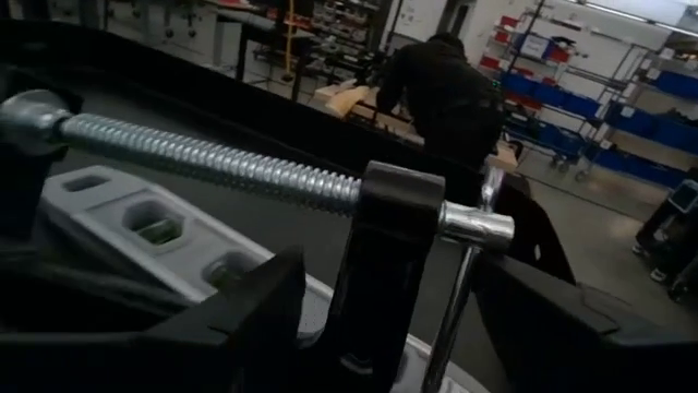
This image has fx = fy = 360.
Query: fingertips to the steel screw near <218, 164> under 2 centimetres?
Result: no
